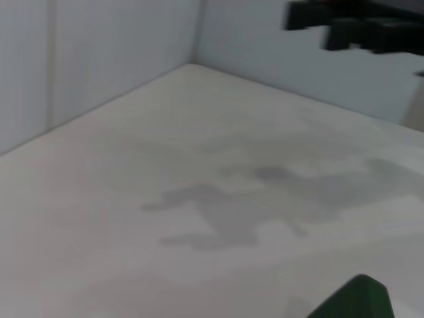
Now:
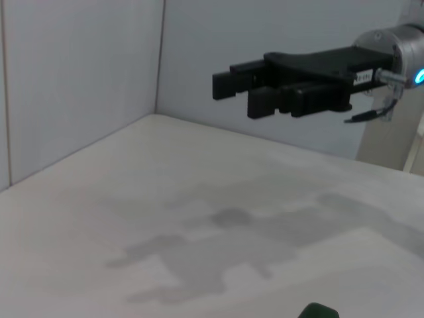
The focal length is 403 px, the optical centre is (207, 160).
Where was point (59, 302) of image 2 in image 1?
[101, 249]
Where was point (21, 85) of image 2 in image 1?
[65, 26]
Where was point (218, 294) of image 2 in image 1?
[256, 255]
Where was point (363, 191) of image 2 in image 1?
[408, 160]
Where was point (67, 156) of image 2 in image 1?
[106, 102]
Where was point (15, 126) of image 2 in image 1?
[58, 68]
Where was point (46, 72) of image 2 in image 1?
[89, 13]
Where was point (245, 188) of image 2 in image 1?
[285, 148]
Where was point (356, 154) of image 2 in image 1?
[402, 119]
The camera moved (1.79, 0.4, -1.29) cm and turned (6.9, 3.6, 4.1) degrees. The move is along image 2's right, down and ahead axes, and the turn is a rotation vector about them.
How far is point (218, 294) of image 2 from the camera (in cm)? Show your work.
In image 1: (256, 255)
Lens distortion: small
Without the rotation = (256, 255) rotated by (-6.9, -3.6, -4.1) degrees = (240, 304)
Disparity in x = 240 - 218 = 22 px
Pixels from centre = 240 - 207 = 33 px
Depth = (focal length · move right - pixels from centre · move ahead) / disparity = (403 · 1.79 - 33 · (-1.29)) / 22 = (721.37 - (-42.57)) / 22 = 763.94 / 22 = 34.7 cm
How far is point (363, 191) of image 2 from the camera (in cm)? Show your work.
In image 1: (408, 160)
Lens distortion: small
Without the rotation = (408, 160) rotated by (-6.9, -3.6, -4.1) degrees = (379, 195)
Disparity in x = 379 - 363 = 16 px
Pixels from centre = 379 - 207 = 172 px
Depth = (focal length · move right - pixels from centre · move ahead) / disparity = (403 · 1.79 - 172 · (-1.29)) / 16 = (721.37 - (-221.88)) / 16 = 943.25 / 16 = 59.0 cm
